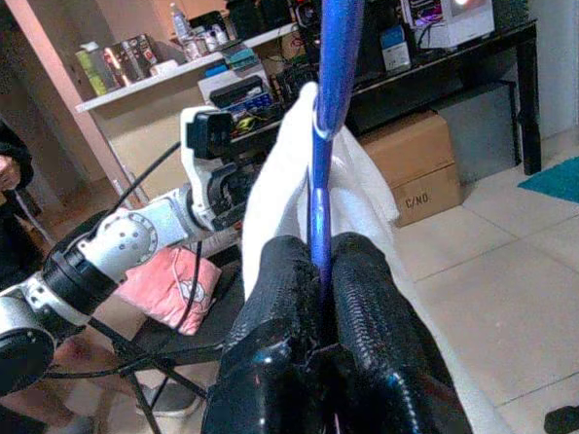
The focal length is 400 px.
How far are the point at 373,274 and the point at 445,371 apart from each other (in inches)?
0.81

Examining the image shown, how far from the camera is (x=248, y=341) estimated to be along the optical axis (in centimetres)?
6.2

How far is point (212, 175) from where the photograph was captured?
36.5 centimetres

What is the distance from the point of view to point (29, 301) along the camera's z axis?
349mm

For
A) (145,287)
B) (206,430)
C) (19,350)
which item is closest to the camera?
(206,430)

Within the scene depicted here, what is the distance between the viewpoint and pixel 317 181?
0.096 m

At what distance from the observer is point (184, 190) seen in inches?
15.23

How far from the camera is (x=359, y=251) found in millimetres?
84

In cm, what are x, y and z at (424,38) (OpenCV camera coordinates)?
(50.5, -66.7, 145.1)

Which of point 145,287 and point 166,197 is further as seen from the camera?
point 145,287

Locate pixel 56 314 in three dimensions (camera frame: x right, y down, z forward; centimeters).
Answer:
(-20.8, 8.8, 35.2)

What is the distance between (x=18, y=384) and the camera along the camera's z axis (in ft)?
1.078

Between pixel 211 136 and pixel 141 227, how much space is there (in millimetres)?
111

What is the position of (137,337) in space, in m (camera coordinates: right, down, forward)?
(-0.419, 0.331, 1.086)

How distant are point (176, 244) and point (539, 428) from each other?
35.43 inches

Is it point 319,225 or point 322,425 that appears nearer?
point 322,425

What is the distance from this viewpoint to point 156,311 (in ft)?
3.217

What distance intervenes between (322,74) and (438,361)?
0.179 ft

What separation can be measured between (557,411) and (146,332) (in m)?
1.002

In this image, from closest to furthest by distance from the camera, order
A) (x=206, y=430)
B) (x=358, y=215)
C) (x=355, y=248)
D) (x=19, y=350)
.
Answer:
(x=206, y=430) < (x=355, y=248) < (x=358, y=215) < (x=19, y=350)

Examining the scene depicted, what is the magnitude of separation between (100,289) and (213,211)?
127mm

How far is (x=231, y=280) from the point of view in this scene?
1139 mm

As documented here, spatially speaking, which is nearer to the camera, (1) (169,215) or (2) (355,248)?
(2) (355,248)
